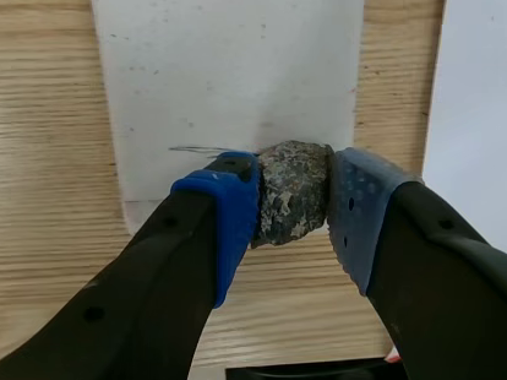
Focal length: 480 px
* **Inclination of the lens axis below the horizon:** 60 degrees
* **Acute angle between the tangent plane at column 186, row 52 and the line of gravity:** 89 degrees
